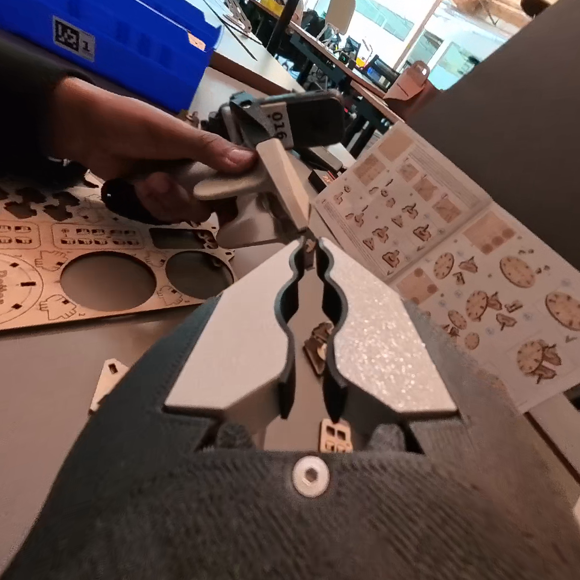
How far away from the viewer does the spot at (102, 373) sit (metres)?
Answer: 0.177 metres
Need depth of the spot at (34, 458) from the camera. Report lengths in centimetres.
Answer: 14.7 centimetres
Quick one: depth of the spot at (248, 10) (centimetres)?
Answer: 350.6 centimetres
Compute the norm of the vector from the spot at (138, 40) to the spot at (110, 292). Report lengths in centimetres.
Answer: 33.4 centimetres
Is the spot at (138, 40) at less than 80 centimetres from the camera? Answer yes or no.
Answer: Yes
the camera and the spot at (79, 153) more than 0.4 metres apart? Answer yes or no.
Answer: No
